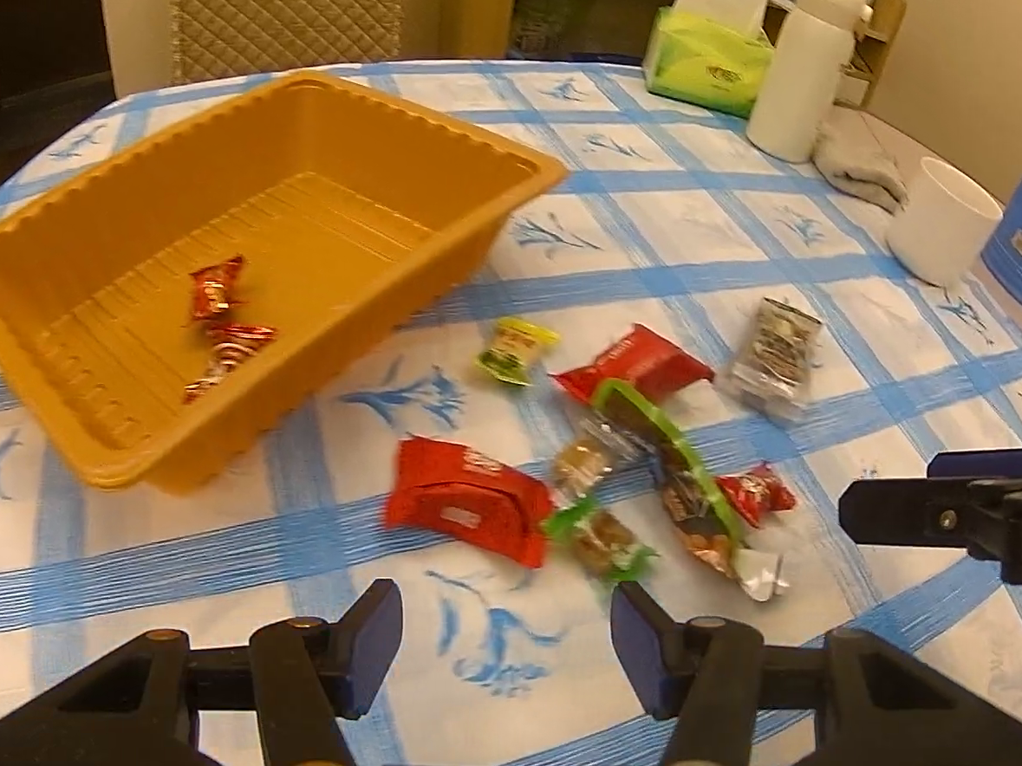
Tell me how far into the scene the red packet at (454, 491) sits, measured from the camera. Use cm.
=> approximately 23.7 cm
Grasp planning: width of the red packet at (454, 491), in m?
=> approximately 0.033 m
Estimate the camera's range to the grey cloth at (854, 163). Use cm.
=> approximately 49.8 cm
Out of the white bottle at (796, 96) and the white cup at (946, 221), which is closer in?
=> the white cup
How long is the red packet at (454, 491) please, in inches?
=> approximately 2.3 in
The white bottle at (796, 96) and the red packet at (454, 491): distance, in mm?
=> approximately 497 mm
